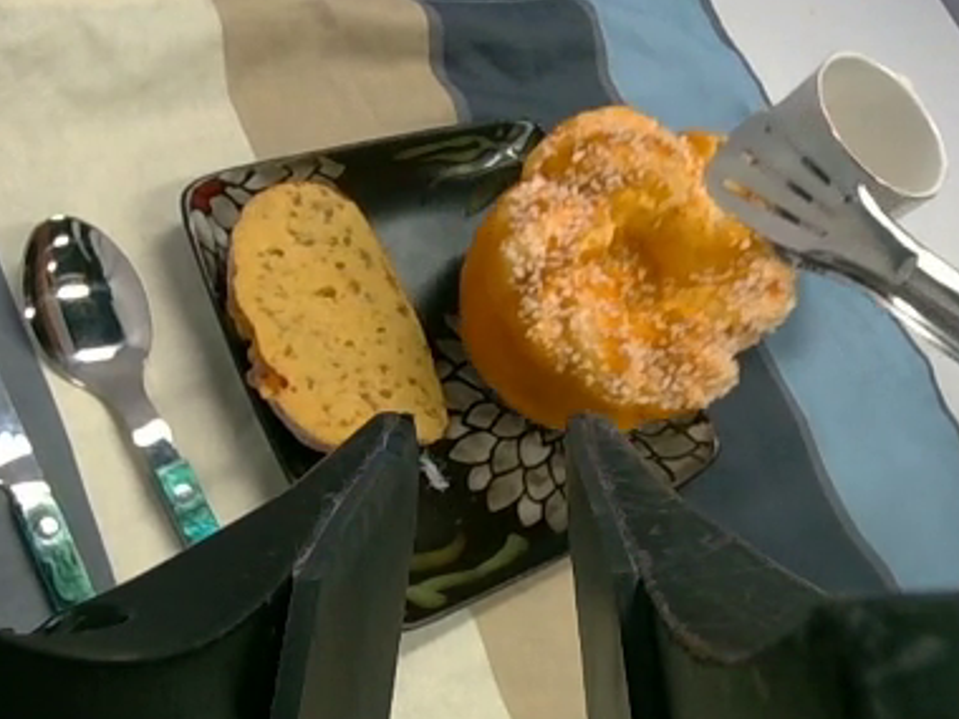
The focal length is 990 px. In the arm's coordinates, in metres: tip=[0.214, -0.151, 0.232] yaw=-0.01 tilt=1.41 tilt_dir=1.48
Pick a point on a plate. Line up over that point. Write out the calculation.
Plate: at (493, 508)
Where the gripper would land: (194, 664)
Offset right in the image ≈ 0.106 m
Offset up in the image ≈ 0.067 m
Image right, in the arm's axes = (cos(yaw), sin(yaw)) = (cos(-0.01), sin(-0.01)) = (1.000, -0.010)
Image up, in the arm's axes = (-sin(yaw), cos(yaw)) = (0.010, 1.000)
Move = offset right · image right + offset up · image up = 0.106 · (1.000, -0.010) + 0.067 · (0.010, 1.000) = (0.107, 0.066) m
Target = tip + move = (0.214, -0.151) + (0.107, 0.066) = (0.321, -0.085) m
Distance to move = √(0.107² + 0.066²) = 0.126 m
Lined up before the move (within 0.02 m)? 0.126 ≥ 0.02, so no
